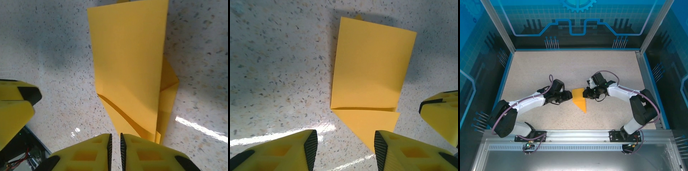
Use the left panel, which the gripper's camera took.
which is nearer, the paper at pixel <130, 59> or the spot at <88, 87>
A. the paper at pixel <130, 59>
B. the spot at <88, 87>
A
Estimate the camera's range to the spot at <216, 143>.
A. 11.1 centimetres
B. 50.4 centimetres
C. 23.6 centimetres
A
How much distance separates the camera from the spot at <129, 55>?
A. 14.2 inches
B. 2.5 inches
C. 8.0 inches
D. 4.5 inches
D
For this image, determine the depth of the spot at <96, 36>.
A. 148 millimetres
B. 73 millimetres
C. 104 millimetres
A
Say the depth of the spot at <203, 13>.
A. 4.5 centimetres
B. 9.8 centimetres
B
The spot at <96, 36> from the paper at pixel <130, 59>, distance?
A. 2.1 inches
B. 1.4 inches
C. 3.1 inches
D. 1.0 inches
A
